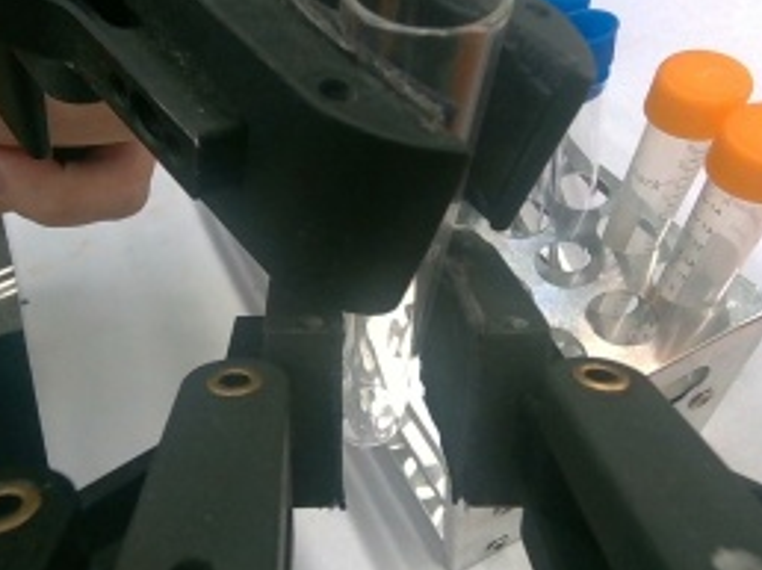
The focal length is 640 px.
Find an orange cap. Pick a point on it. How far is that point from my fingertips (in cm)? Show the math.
Where the fingertips would meet: at (384, 326), depth ≈ 11.2 cm
Orange cap: at (701, 87), depth ≈ 14.4 cm
Forward = object depth − fingertip depth = 14.4 − 11.2 = 3.2 cm
Right of the fingertips ≈ 7.5 cm
Down from the fingertips ≈ -5.2 cm
Distance = √(forward² + right² + down²) = √(3.2² + 7.5² + (-5.2)²) = 9.7 cm
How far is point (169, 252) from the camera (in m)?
0.322
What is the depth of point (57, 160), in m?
0.148
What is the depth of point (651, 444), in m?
0.063
